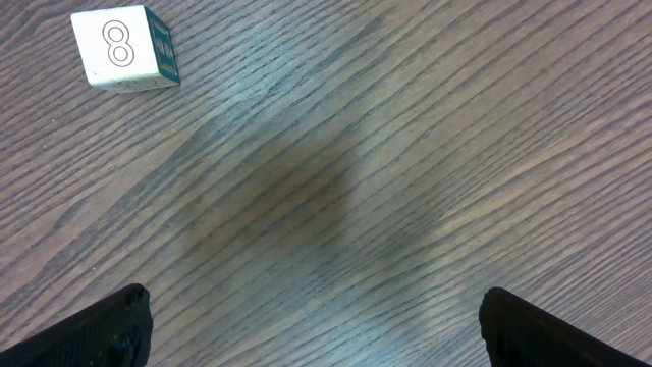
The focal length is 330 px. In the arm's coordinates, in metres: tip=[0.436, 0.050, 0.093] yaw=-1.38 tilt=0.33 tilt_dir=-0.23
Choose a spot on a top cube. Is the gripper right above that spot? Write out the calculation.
Top cube: at (123, 37)
Going straight down, the gripper lands at: (300, 220)
Error right in the picture ≈ -0.077 m
Error up in the picture ≈ 0.089 m
Picture right, in the arm's axes = (cos(yaw), sin(yaw)) = (cos(-1.38), sin(-1.38)) = (0.190, -0.982)
Picture up, in the arm's axes = (-sin(yaw), cos(yaw)) = (0.982, 0.190)
Move = error right × picture right + error up × picture up = -0.077 × (0.190, -0.982) + 0.089 × (0.982, 0.190) = (0.073, 0.093) m
Target = tip + move = (0.436, 0.050) + (0.073, 0.093) = (0.509, 0.143) m
Length of the move = √(0.073² + 0.093²) = 0.118 m
Lined up (within 0.02 m)? 0.118 ≥ 0.02, so no
